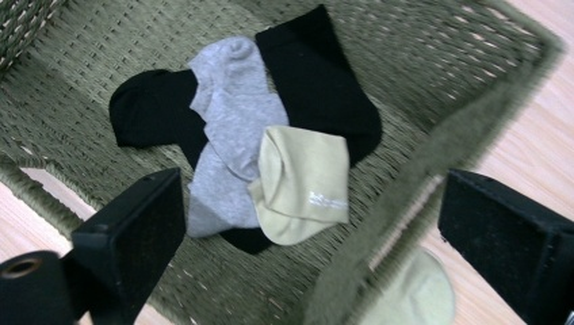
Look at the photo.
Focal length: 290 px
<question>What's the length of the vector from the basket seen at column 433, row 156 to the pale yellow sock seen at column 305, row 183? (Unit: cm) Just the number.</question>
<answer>10.2</answer>
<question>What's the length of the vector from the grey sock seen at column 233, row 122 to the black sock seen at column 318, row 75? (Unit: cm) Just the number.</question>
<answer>9.2</answer>
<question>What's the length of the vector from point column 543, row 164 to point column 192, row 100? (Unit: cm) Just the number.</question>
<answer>33.2</answer>
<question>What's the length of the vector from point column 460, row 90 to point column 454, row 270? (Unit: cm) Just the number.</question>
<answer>16.3</answer>
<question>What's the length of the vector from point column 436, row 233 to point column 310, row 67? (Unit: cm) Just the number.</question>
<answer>19.6</answer>
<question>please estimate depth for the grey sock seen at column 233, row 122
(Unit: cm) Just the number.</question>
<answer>25.9</answer>
